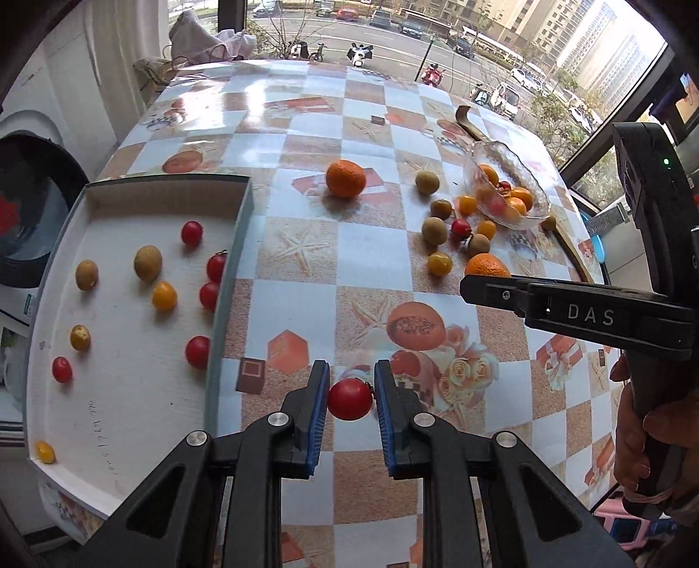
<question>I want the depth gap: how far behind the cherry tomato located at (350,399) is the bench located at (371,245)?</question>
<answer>12.9 centimeters behind.</answer>
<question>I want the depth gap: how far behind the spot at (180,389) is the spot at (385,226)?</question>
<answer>9.0 centimeters behind.</answer>
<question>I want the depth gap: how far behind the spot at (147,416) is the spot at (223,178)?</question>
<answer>5.3 centimeters behind.</answer>
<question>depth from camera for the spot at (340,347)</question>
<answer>The spot at (340,347) sits about 20.1 centimeters away.</answer>
